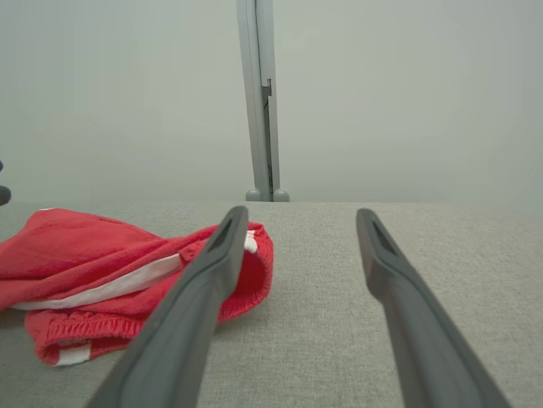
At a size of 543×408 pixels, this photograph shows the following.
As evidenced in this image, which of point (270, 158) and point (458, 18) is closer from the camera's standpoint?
point (458, 18)

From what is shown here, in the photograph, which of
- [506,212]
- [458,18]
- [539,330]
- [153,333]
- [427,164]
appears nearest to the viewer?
[153,333]

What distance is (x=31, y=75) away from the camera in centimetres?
66.6

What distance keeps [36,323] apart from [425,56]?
674 mm

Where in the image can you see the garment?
(87, 266)

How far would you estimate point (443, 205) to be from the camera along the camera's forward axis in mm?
376

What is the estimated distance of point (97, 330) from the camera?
196 millimetres

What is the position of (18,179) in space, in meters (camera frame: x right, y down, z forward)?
(-0.688, -0.066, 0.811)

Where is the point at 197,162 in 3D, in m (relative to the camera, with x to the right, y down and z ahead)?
(-0.179, -0.102, 0.701)

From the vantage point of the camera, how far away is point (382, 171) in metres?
0.635

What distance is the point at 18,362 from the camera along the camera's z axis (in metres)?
0.206

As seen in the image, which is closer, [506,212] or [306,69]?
[506,212]

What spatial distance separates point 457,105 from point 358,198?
0.297m

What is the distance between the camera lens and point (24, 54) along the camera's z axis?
2.120 feet

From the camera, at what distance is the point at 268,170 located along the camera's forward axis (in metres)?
0.700

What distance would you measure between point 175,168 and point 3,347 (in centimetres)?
53.9

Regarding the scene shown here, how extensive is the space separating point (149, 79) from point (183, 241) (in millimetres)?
547

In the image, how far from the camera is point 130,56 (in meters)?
0.611
